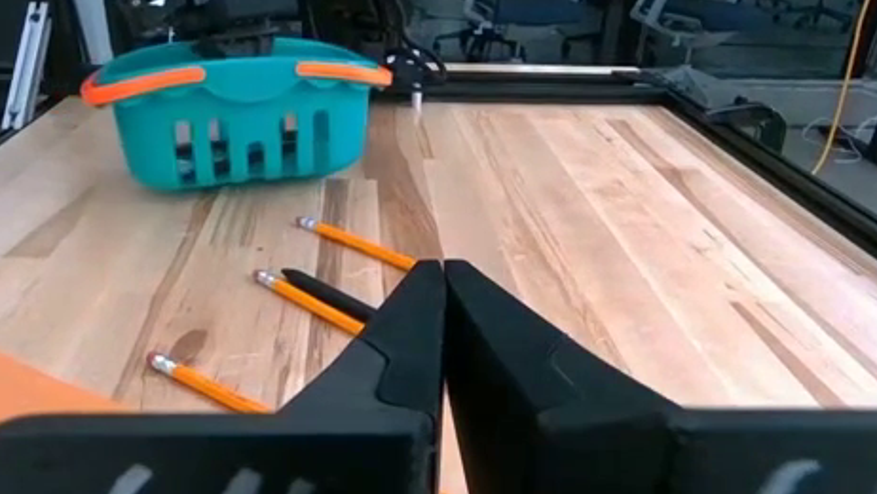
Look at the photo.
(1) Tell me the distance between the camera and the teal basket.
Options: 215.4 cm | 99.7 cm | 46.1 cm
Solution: 46.1 cm
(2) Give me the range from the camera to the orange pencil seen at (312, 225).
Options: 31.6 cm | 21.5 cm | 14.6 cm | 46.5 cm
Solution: 46.5 cm
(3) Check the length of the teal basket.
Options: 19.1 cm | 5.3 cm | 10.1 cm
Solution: 19.1 cm
